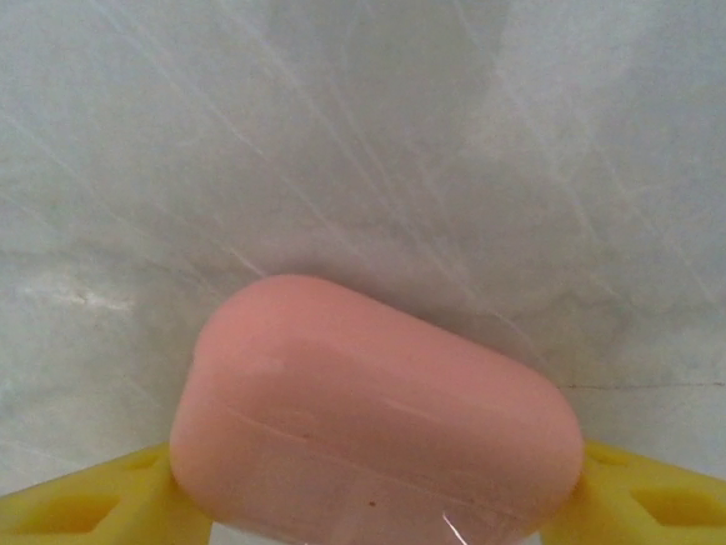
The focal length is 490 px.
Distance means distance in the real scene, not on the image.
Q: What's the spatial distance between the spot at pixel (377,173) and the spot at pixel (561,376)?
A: ~5 centimeters
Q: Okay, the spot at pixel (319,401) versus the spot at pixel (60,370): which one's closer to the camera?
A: The spot at pixel (319,401)
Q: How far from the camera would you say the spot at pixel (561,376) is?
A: ~8 centimeters
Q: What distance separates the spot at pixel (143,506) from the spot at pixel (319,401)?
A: ~3 centimeters
